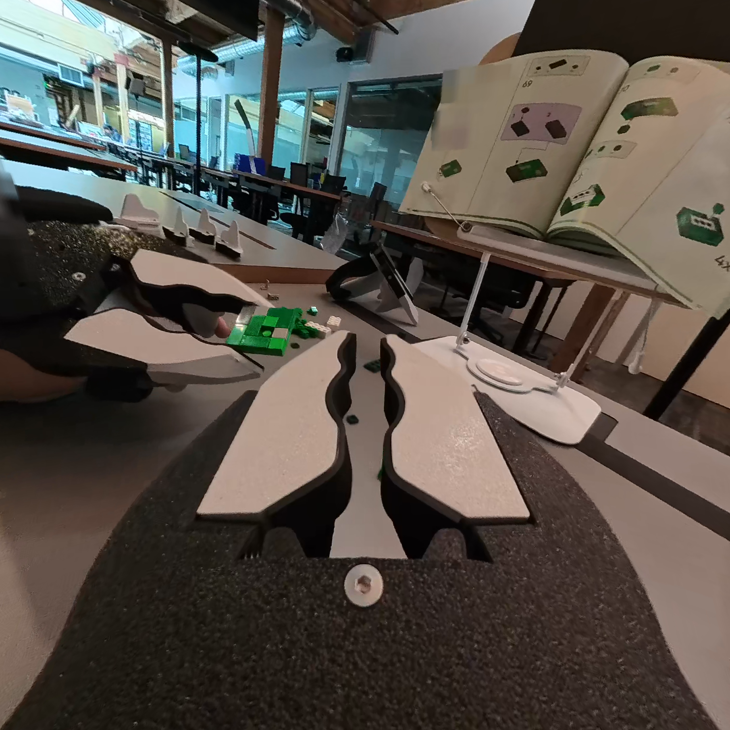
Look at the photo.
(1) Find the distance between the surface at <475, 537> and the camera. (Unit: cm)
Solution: 6.1
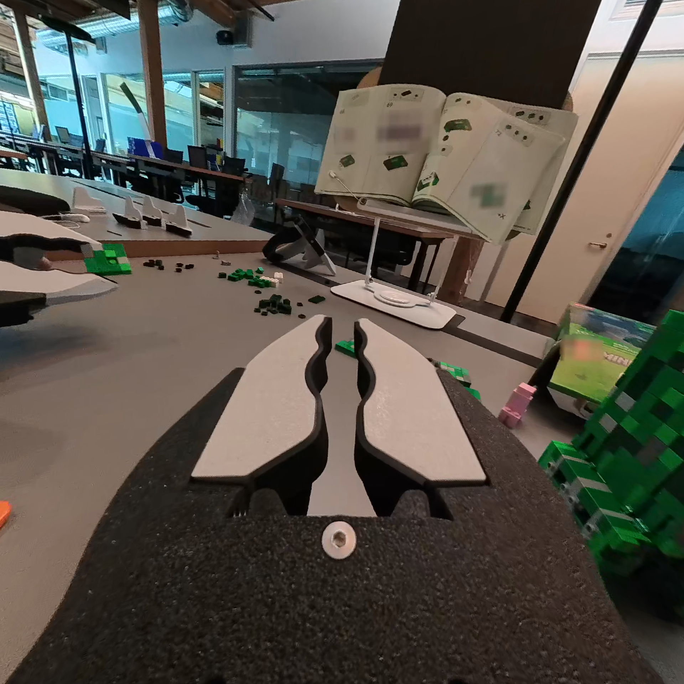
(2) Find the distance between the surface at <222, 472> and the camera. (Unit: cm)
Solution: 6.4
